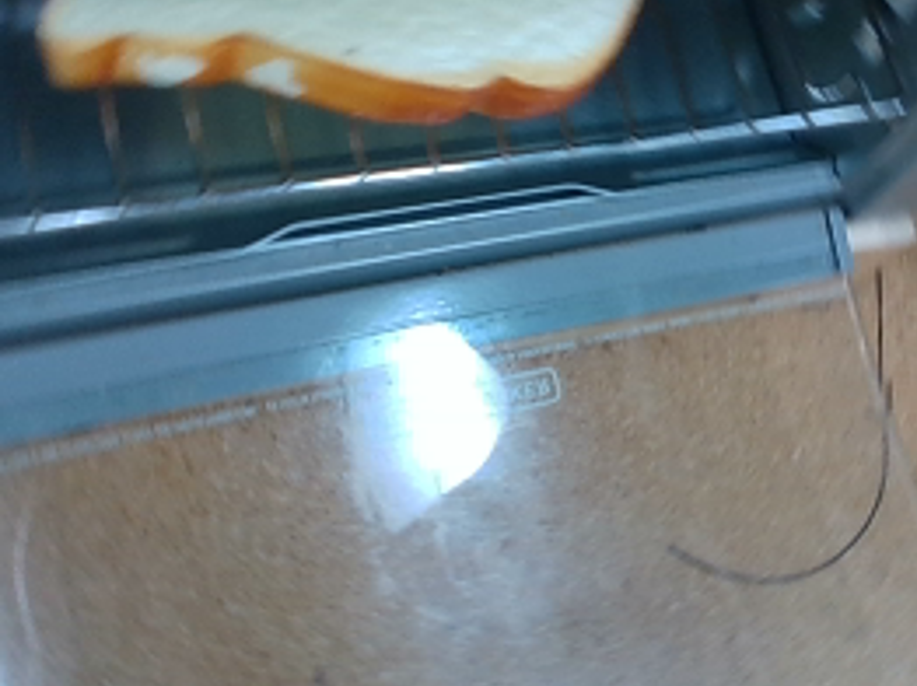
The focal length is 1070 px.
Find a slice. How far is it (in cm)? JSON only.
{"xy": [379, 15], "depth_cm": 24.9}
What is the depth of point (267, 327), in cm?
30.4
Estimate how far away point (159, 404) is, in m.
0.294
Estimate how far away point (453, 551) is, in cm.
36.8
